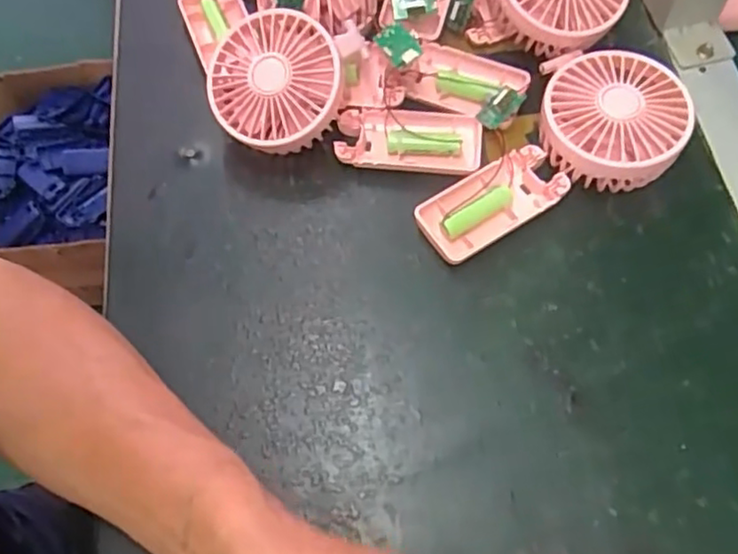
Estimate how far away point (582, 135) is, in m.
0.40
